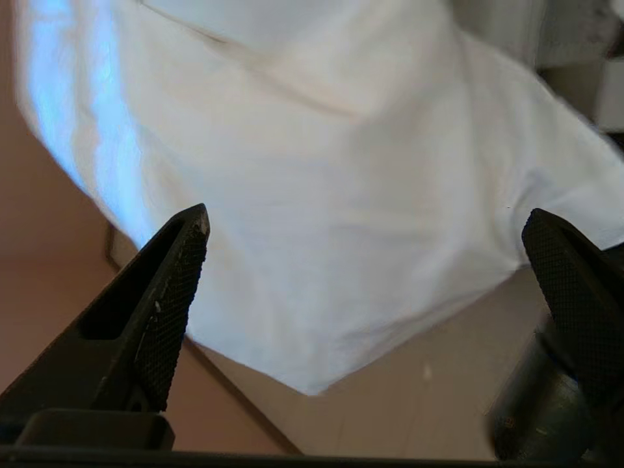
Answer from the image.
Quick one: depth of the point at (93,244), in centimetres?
That's 245.2 cm.
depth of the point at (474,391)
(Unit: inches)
33.8 in from the camera.
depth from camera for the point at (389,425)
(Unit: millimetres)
Maybe 1014 mm.
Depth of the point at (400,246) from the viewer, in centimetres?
Roughly 38.2 cm from the viewpoint.
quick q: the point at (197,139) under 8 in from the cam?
no
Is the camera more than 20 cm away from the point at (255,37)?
yes
